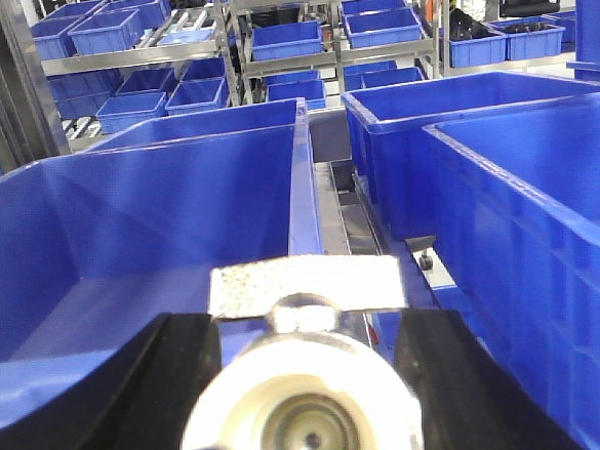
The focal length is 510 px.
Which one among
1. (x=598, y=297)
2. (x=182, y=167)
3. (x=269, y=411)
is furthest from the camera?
(x=182, y=167)

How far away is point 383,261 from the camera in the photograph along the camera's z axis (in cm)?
11.8

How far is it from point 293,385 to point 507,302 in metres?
0.357

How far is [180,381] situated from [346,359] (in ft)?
0.098

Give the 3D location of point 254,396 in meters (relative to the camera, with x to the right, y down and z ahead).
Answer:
(-0.008, 0.029, 0.089)

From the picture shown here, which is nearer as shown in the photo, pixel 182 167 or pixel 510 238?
pixel 510 238

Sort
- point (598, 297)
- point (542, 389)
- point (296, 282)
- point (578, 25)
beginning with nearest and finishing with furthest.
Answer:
point (296, 282)
point (598, 297)
point (542, 389)
point (578, 25)

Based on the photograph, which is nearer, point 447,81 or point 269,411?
point 269,411

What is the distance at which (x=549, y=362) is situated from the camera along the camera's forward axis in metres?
0.333

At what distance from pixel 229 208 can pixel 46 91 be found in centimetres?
43.1

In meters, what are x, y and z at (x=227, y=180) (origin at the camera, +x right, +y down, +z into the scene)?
(-0.092, -0.056, 0.634)

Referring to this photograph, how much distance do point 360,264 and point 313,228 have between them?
0.161m

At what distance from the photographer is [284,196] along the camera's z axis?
0.640 m

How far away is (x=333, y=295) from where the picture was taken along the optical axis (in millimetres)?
110

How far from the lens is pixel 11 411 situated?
0.507ft

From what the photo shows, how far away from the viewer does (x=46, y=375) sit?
6.42 inches

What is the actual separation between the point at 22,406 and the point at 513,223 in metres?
0.310

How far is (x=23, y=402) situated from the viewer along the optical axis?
15.6 cm

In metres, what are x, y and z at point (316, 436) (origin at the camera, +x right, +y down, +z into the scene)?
(0.003, 0.037, 0.091)

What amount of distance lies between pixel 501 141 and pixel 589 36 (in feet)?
1.382

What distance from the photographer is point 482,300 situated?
1.606 feet

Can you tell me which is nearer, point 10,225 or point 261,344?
point 261,344

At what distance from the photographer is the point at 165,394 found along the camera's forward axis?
0.088 m
